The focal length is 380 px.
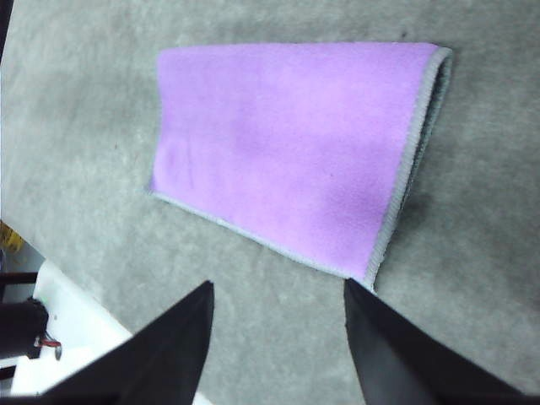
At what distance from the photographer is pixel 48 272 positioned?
46.6cm

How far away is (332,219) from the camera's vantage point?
0.217 meters

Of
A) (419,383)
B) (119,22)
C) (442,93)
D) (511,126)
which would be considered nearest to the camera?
(419,383)

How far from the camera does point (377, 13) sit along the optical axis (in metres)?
0.224

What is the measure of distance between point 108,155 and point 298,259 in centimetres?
26.8

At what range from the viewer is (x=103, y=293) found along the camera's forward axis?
1.238 feet

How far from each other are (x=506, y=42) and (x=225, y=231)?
20.2 cm

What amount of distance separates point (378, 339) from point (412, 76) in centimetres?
14.2

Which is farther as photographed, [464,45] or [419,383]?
[464,45]

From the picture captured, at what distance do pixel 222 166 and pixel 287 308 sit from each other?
0.113m

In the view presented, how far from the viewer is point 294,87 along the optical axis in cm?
24.2

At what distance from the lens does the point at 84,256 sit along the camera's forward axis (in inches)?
16.14

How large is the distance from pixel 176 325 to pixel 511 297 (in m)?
0.144

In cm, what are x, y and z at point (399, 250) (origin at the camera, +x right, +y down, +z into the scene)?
(6.3, 2.5, 19.8)

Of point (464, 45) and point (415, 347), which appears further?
point (464, 45)

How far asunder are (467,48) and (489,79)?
21mm

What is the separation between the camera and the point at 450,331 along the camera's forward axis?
0.583 ft

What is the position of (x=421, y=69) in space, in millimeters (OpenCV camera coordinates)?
(69, -63, 184)

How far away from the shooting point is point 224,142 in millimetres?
282

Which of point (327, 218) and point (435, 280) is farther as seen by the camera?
point (327, 218)

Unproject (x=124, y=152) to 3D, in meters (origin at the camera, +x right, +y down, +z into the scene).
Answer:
(-0.153, -0.049, 0.383)

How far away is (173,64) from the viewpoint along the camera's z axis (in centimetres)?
30.9

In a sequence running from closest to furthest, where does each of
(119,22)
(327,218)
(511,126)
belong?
(511,126) → (327,218) → (119,22)
